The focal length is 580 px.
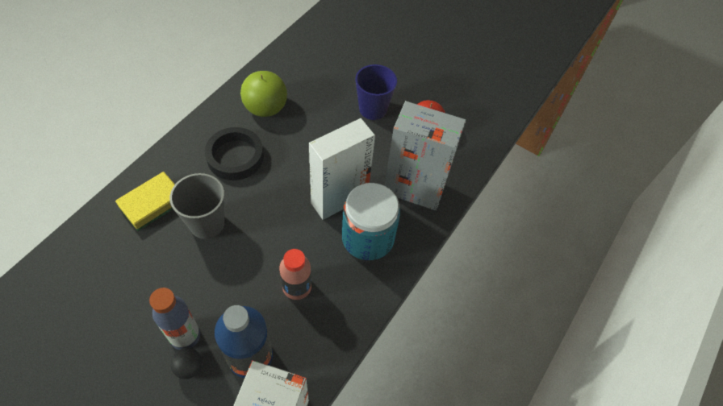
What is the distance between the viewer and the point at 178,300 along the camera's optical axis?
0.759 meters

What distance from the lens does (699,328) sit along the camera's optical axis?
713mm

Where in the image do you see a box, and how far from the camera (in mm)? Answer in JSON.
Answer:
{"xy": [340, 166], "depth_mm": 865}

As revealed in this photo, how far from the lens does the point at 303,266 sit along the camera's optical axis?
82.9 cm

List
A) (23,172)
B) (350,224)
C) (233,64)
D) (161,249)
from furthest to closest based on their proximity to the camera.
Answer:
(233,64), (23,172), (161,249), (350,224)

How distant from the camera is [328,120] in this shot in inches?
42.66

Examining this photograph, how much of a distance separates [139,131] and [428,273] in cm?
105.2

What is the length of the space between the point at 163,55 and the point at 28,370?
59.29 inches

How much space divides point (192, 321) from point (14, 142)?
1.415 m

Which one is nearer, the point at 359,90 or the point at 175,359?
the point at 175,359

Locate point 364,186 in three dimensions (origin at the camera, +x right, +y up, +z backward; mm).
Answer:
(4, 25, -880)

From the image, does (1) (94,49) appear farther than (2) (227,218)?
Yes

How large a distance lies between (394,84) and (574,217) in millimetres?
1031

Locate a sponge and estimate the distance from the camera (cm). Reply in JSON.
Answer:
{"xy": [148, 201], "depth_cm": 94.1}

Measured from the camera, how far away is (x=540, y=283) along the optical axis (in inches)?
66.69

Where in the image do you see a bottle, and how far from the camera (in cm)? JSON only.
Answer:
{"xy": [295, 275], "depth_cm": 82.9}

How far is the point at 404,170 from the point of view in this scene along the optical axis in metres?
0.928

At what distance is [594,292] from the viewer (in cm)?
157.6

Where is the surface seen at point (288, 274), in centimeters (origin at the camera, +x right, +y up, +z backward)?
(-10.5, -10.3, -83.0)

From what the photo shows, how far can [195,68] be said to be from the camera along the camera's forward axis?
6.773 ft
